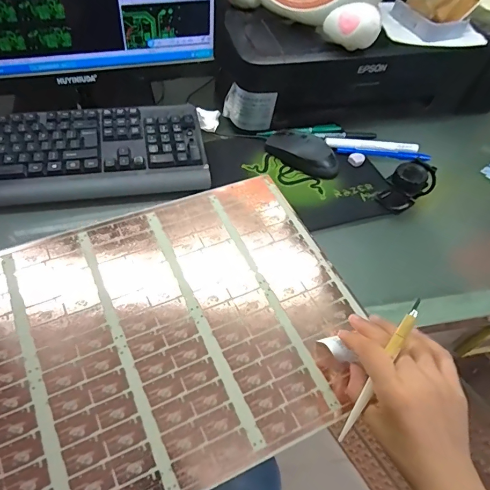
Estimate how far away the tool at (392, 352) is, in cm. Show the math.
Opposite edges: (420, 301), (339, 441)
True span parallel to the image plane ≈ 14.4 cm
Span in pixels = √((420 - 339)² + (441 - 301)²) = 162 px
Focal length ≈ 370 px
Distance from the camera = focal length × true span / span in pixels = 370 × 14.4 / 162 = 32.9 cm
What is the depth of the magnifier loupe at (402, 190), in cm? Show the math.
Opposite edges: (384, 208), (429, 163)
True span parallel to the image plane ≈ 8.6 cm
Span in pixels = √((429 - 384)² + (208 - 163)²) = 64 px
Distance from the camera = focal length × true span / span in pixels = 370 × 8.6 / 64 = 49.7 cm
